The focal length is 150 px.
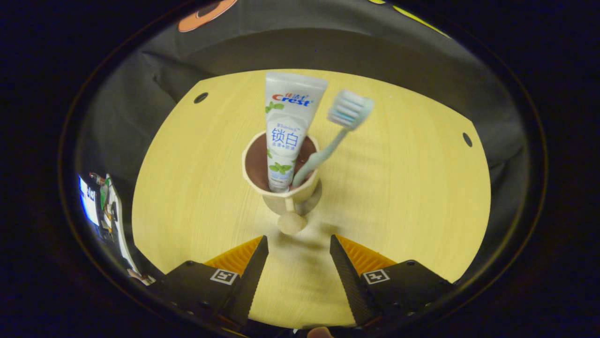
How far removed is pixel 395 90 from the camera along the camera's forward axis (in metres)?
0.35

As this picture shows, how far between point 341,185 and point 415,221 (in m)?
0.19

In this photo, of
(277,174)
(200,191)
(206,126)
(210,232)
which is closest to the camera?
(277,174)

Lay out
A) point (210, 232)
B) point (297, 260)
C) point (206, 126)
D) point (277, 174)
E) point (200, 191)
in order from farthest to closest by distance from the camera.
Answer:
1. point (206, 126)
2. point (200, 191)
3. point (210, 232)
4. point (297, 260)
5. point (277, 174)

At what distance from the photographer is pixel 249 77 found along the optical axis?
1.335ft

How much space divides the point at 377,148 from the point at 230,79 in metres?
0.57

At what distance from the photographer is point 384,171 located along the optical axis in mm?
269

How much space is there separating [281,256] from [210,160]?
276mm

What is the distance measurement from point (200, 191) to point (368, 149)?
0.38m

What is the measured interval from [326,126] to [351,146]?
0.242 feet

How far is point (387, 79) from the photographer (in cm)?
30.3

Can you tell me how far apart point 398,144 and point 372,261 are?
300mm

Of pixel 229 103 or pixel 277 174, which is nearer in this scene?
pixel 277 174

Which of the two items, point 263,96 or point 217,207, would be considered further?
point 263,96

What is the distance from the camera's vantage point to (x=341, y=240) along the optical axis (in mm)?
134

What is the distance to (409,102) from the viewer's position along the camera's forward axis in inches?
12.94

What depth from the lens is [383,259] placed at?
0.09m

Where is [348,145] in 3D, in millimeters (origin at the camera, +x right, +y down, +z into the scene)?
(98, -64, 294)

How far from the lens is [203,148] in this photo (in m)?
0.32

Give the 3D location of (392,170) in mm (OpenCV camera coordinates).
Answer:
(188, -5, 268)

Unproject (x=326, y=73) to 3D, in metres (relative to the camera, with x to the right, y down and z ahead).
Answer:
(0.079, -0.356, 0.374)

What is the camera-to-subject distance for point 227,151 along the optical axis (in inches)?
12.12

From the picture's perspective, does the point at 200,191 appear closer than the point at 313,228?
No
